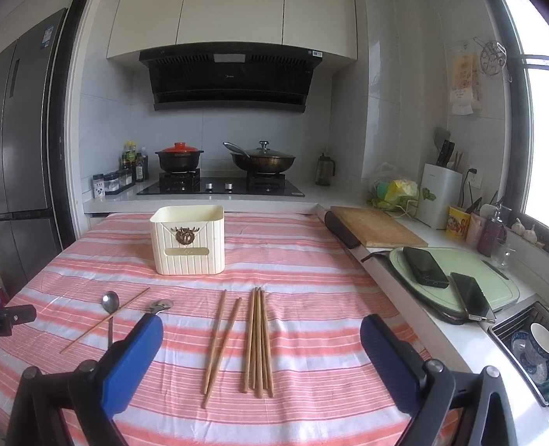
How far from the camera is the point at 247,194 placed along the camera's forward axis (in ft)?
3.350

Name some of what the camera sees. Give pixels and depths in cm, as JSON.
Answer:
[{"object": "fork", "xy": [161, 306], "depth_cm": 38.3}]

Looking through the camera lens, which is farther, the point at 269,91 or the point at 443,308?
the point at 269,91

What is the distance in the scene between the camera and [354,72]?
1013mm

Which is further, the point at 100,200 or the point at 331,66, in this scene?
the point at 331,66

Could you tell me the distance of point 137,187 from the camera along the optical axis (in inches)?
42.72

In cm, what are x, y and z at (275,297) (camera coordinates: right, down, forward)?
(0.3, 14.5, 45.0)

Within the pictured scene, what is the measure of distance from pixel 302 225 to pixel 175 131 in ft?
3.364

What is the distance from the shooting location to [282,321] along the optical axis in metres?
0.388

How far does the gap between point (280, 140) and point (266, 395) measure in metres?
1.389

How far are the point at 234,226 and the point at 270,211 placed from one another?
0.660 ft

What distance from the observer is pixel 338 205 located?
965mm

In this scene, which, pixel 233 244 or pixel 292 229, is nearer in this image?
pixel 233 244

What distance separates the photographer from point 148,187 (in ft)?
3.481

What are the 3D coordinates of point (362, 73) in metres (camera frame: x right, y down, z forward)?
(0.432, -0.730, 0.938)

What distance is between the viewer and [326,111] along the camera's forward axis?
1.396 m

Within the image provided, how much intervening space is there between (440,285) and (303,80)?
3.969ft

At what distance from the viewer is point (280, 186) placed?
1.162 meters
